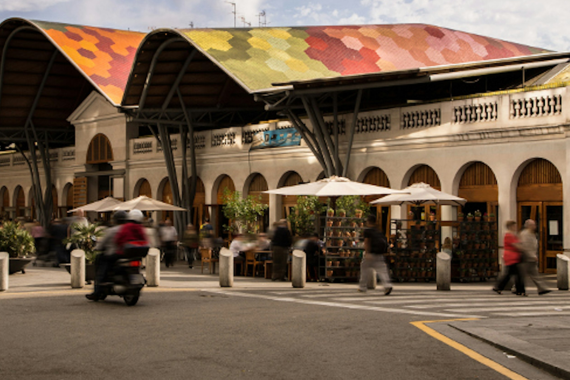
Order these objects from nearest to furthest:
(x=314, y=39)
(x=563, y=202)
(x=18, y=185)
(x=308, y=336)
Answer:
(x=308, y=336), (x=563, y=202), (x=314, y=39), (x=18, y=185)

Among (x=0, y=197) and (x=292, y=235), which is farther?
(x=0, y=197)

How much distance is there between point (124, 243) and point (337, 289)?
644 cm

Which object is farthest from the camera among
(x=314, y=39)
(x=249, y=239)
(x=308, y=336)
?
(x=314, y=39)

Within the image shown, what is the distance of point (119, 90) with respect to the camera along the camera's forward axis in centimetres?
3852

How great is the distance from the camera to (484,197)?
25.3m

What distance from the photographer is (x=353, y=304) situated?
16516 millimetres

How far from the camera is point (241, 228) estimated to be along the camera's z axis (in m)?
30.9

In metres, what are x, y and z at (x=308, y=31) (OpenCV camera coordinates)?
(1.00, -6.64, 36.57)

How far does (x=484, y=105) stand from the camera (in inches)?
983

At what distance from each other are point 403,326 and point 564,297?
6.27m

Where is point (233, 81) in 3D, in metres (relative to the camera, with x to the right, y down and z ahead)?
(-2.21, -4.63, 37.09)

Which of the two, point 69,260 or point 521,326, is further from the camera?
point 69,260

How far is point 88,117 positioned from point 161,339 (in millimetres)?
34743

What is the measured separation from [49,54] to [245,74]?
16.7 meters

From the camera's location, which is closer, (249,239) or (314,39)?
(249,239)

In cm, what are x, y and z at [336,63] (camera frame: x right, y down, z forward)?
(202, -497, 3424)

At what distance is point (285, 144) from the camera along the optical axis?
32.1 m

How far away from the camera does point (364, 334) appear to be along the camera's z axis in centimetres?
1174

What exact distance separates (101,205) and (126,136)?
7236 mm

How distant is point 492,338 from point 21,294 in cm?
1154

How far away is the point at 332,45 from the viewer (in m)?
35.4

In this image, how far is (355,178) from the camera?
28990 millimetres
